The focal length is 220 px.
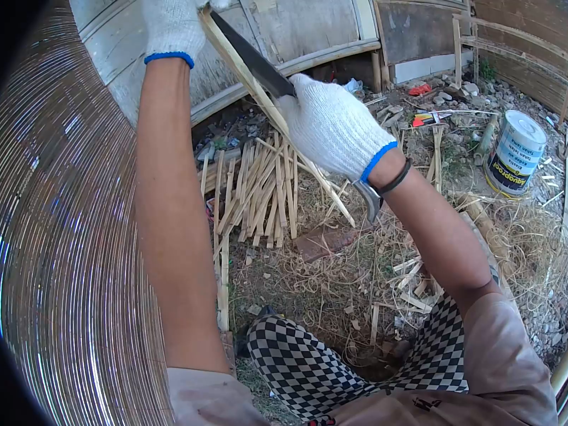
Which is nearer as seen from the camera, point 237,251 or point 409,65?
point 237,251

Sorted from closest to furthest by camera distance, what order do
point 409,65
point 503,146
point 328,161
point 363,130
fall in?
point 363,130
point 328,161
point 503,146
point 409,65

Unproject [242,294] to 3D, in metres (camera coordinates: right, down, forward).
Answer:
(-0.185, 0.345, 0.877)

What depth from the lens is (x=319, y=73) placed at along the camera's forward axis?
2.13m

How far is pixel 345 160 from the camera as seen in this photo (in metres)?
0.18

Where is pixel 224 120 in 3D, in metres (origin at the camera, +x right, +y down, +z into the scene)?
(-0.719, -1.060, 2.317)

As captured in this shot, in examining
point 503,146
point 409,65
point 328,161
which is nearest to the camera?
point 328,161

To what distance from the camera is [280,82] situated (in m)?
0.23

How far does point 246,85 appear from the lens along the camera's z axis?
0.786ft

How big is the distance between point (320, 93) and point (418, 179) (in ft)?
0.41

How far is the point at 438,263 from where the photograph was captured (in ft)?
0.70

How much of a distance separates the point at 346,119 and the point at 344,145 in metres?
0.02

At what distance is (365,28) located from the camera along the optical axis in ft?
3.65

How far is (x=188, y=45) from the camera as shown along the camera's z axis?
14.6 cm

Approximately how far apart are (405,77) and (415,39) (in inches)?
16.80

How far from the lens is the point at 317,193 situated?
1.06m

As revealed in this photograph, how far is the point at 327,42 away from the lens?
1157 millimetres

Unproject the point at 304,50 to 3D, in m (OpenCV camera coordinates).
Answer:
(0.095, -1.089, 1.159)

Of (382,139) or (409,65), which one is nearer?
(382,139)

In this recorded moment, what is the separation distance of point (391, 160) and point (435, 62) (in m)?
2.56

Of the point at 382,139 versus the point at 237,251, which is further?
the point at 237,251

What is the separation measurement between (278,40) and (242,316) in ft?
4.99

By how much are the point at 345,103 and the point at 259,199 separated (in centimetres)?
95.5
